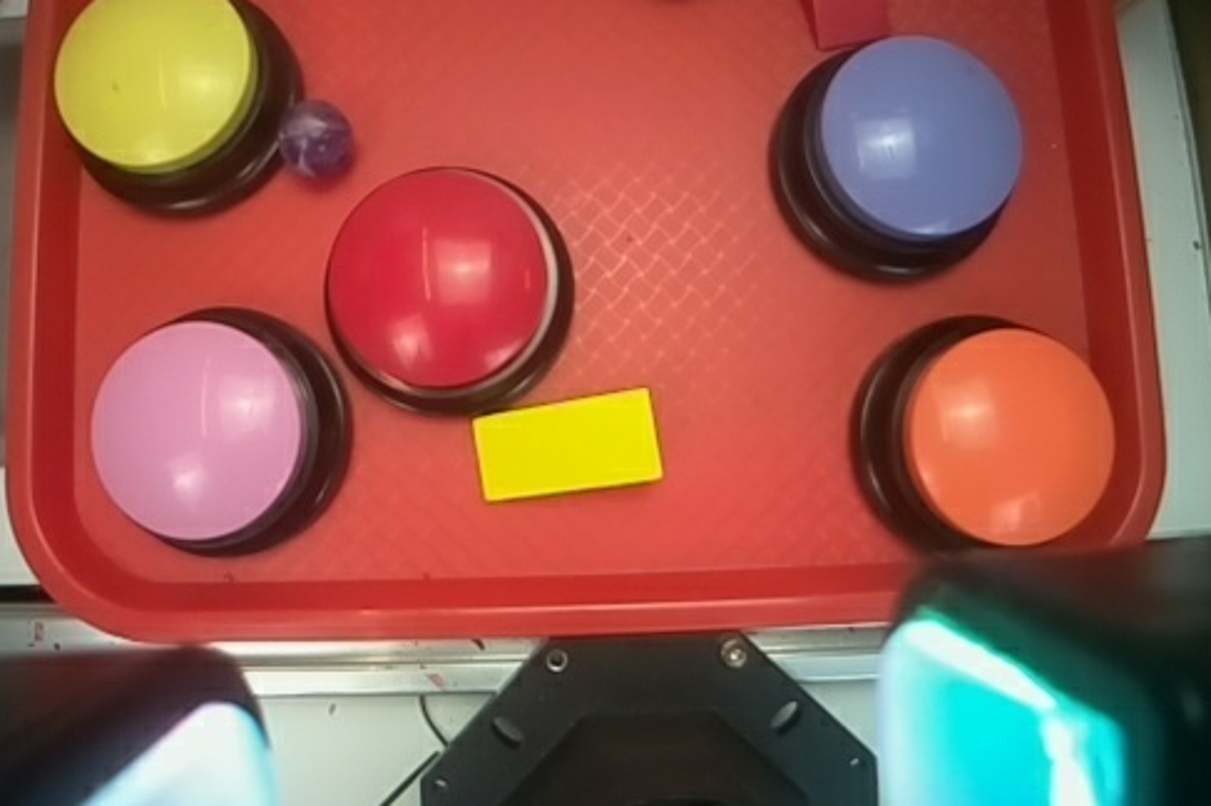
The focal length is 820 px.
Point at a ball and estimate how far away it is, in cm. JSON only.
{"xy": [314, 135], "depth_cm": 27.6}
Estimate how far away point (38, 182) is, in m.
0.285
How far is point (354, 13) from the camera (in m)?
0.306
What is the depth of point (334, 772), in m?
0.285
